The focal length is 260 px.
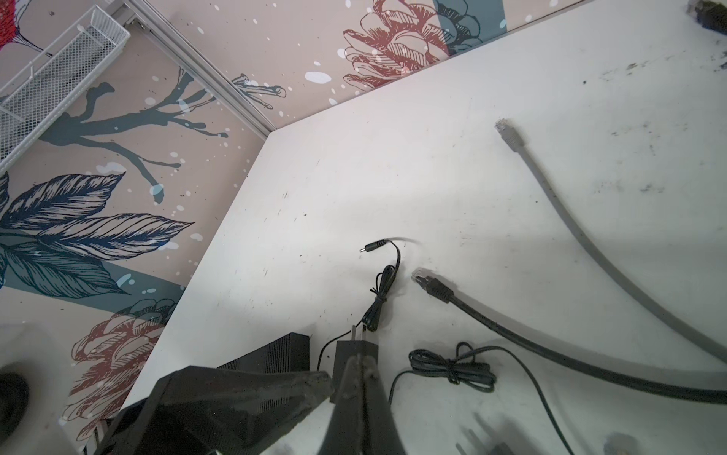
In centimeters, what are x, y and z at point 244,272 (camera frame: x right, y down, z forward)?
(-21.5, 7.5, 46.3)

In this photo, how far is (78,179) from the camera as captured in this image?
0.497 meters

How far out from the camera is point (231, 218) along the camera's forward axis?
606 millimetres

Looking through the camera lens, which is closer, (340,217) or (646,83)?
(646,83)

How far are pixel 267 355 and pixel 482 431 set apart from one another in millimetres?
223

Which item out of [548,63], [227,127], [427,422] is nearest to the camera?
[427,422]

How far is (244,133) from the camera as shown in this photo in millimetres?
738

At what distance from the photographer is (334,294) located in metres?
0.315

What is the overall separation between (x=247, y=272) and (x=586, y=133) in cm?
49.0

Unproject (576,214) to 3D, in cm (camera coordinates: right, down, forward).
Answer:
(17.0, -1.0, 20.5)

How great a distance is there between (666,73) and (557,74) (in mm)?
82

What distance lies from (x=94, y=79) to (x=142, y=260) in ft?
1.130

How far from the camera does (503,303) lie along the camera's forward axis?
0.680 ft

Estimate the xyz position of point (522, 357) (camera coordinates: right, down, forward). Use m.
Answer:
(0.114, 0.087, 0.186)

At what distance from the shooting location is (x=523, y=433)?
0.169 m

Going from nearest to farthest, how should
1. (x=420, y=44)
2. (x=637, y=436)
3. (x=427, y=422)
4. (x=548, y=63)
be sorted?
(x=637, y=436) < (x=427, y=422) < (x=548, y=63) < (x=420, y=44)

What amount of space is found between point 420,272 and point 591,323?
131 mm

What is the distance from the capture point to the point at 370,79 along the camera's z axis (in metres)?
0.524

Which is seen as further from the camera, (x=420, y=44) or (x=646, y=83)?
(x=420, y=44)

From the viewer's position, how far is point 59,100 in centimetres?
44.2

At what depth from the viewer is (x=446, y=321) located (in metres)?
0.226

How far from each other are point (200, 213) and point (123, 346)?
0.307 m

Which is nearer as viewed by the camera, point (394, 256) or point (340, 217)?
point (394, 256)
